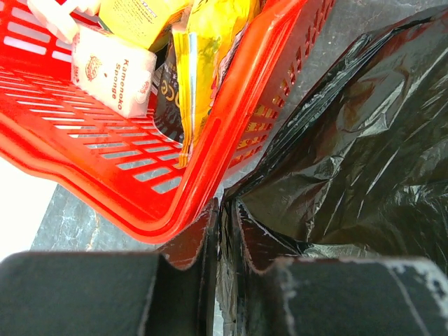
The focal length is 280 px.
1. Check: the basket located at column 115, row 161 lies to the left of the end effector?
Yes.
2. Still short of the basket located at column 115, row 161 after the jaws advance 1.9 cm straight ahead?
Yes.
